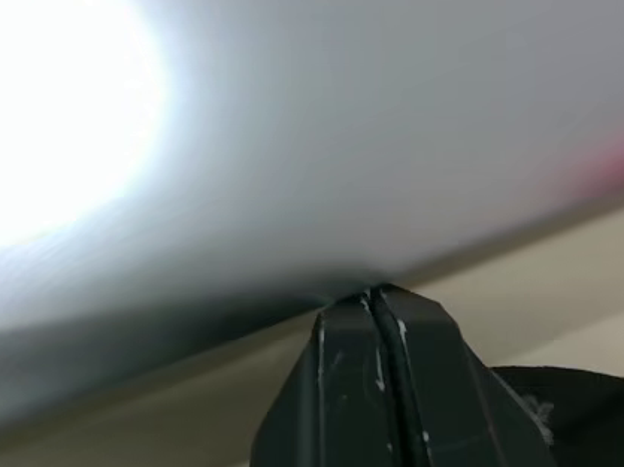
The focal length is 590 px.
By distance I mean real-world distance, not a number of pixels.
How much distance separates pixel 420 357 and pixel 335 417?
0.044 feet

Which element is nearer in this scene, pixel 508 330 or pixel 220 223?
pixel 220 223

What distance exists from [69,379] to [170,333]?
16 mm

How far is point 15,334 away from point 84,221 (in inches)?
0.72

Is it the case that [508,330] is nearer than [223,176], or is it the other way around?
[223,176]

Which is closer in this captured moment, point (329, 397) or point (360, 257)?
point (329, 397)

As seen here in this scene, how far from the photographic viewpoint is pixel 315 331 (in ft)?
0.251

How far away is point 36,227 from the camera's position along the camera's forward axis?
2.89 inches

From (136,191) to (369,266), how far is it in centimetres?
3.6

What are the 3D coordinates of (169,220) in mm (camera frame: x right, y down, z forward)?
(-19, -2, 77)

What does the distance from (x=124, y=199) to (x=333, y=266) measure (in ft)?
0.101

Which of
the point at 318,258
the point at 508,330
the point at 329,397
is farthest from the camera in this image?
the point at 508,330

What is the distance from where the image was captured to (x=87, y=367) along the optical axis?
0.084m

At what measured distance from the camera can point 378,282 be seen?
9.3cm

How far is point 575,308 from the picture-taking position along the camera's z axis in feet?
0.384

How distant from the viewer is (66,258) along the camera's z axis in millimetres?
75

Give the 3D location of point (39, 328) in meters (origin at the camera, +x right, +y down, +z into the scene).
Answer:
(-0.036, 0.013, 0.078)

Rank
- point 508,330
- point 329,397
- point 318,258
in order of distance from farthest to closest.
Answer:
point 508,330, point 318,258, point 329,397

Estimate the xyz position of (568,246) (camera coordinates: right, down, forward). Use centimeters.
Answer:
(5.3, 0.3, 12.0)

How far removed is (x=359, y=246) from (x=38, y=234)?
4.3cm

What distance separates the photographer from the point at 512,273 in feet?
0.369

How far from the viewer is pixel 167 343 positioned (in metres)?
0.086

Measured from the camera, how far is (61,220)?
0.074 meters
